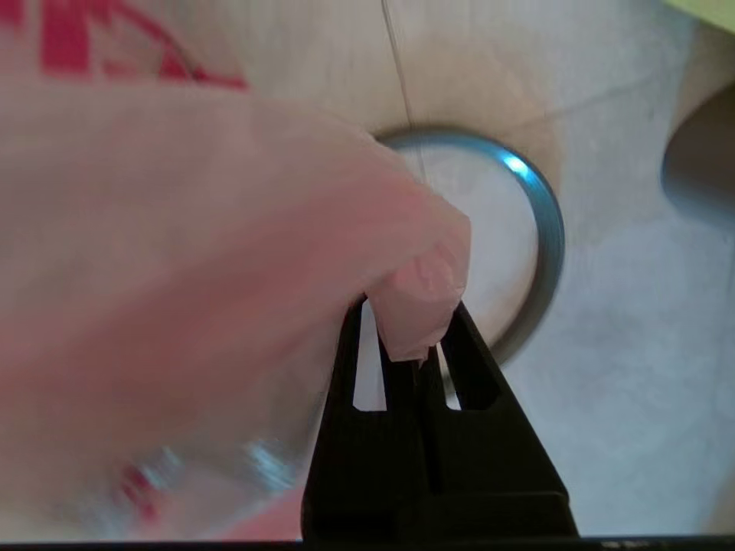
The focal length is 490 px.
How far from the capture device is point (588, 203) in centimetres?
42.8

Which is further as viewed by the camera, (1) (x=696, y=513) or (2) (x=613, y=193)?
(1) (x=696, y=513)

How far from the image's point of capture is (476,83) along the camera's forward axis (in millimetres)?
350

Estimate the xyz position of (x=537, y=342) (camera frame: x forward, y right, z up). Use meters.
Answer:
(0.489, 0.167, -0.066)

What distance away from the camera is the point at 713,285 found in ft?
1.729

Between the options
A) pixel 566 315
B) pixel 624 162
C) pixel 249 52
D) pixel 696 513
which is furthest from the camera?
pixel 696 513

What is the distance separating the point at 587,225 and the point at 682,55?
14.8cm

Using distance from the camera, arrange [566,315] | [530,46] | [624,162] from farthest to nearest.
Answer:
[566,315], [624,162], [530,46]

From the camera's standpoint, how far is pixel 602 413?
57.6cm

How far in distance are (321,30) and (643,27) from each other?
0.800 feet

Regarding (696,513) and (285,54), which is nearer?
(285,54)

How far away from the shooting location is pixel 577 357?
0.517 meters

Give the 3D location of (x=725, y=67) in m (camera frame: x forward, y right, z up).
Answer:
(0.403, 0.292, 0.170)

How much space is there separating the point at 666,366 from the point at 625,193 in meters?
0.253

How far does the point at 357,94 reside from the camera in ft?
1.082

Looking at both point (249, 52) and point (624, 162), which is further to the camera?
point (624, 162)

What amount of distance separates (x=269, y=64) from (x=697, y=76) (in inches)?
13.50

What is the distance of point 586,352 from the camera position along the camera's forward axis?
1.697 feet

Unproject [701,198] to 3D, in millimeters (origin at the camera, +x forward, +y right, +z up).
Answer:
(404, 273, 63)

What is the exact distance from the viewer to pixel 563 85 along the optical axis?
1.213 ft

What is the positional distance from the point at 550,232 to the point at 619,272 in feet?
0.375

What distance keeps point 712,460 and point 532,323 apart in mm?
479

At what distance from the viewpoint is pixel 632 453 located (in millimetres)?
633
